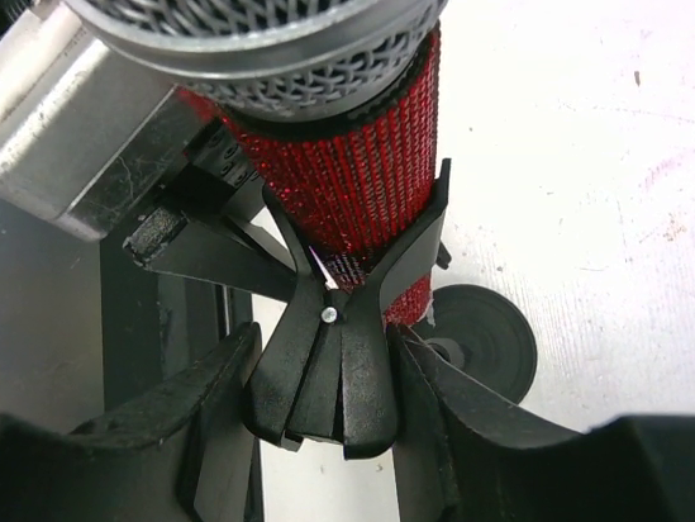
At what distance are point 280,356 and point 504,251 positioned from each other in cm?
31.6

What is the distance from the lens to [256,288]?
18.6 cm

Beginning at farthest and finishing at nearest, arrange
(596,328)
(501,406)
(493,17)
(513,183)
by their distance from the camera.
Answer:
(493,17), (513,183), (596,328), (501,406)

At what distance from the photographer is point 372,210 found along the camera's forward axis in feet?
0.410

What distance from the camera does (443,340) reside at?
1.285ft

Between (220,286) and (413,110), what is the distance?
40.7 cm

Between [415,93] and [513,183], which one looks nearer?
[415,93]

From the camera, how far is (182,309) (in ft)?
1.576

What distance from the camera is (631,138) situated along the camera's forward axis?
1.290 feet

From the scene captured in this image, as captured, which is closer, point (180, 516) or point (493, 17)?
point (180, 516)

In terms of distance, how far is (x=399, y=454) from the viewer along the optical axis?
4.50 inches

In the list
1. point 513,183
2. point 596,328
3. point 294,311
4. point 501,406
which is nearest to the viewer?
point 501,406

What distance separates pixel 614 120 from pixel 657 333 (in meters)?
0.167

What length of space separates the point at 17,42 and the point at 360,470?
39.6 centimetres

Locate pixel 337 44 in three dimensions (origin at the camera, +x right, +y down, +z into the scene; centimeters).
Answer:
(-0.1, -2.9, 6.7)

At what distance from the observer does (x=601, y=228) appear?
38.8 cm

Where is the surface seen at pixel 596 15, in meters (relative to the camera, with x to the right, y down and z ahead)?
(0.205, -0.201, 0.415)

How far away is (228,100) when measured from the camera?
0.262 ft

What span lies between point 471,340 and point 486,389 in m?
0.308

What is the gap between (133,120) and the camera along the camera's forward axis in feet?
0.311

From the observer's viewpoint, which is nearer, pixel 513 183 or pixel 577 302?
pixel 577 302

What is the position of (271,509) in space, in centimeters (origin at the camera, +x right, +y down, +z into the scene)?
(-6.6, 21.7, 42.6)

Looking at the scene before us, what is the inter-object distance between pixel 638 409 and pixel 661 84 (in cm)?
24.9
